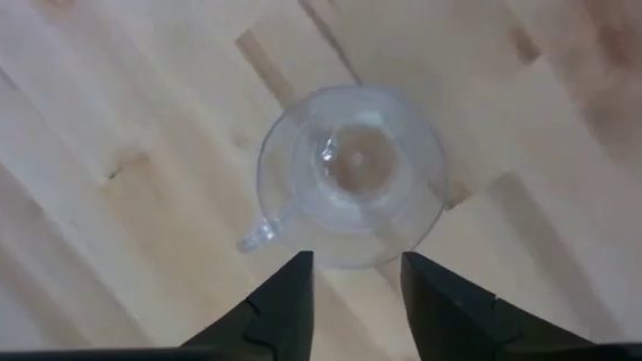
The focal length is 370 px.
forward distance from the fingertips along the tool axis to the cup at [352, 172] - 119 millimeters
